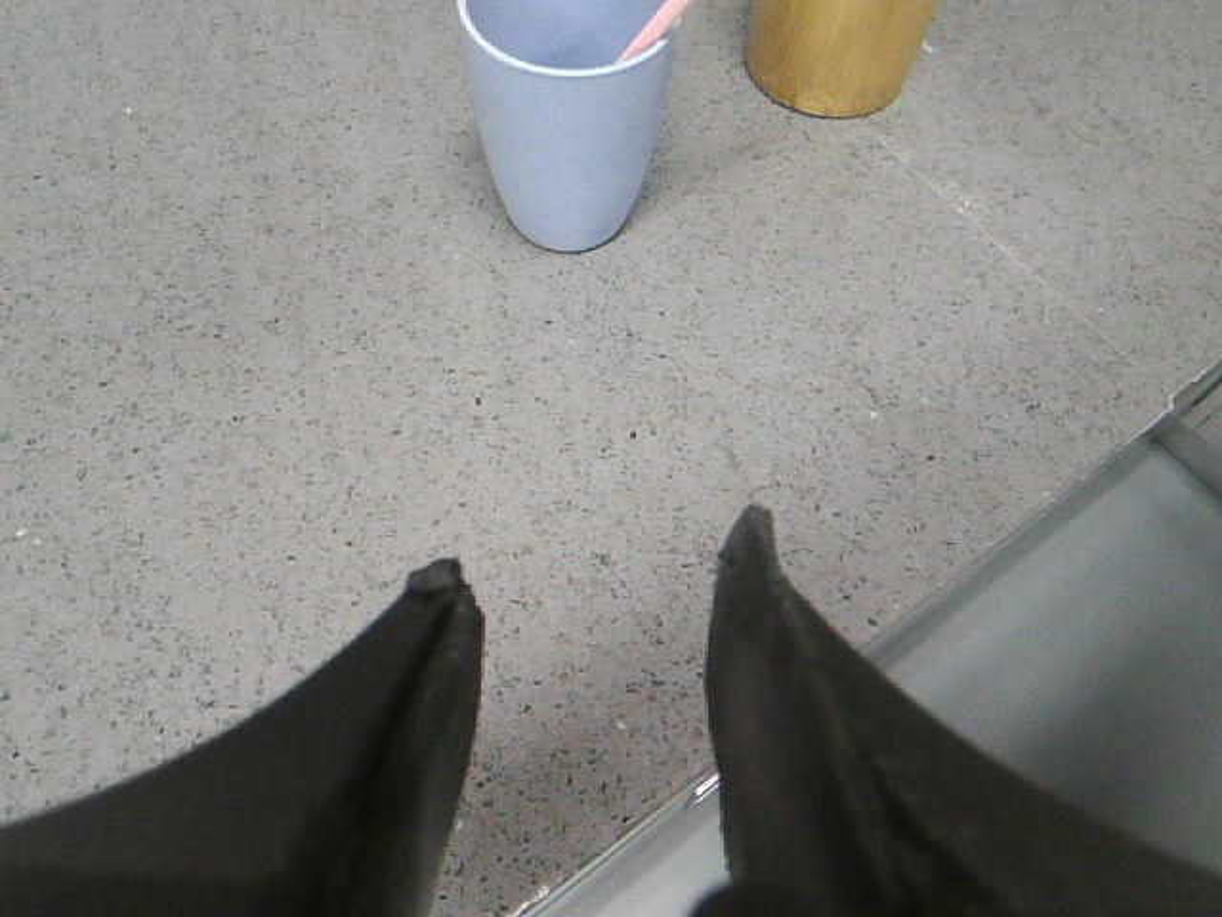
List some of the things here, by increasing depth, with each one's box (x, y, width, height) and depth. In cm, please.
- light blue cup: [458, 0, 218, 252]; 33.0 cm
- gold cylindrical container: [747, 0, 189, 117]; 42.7 cm

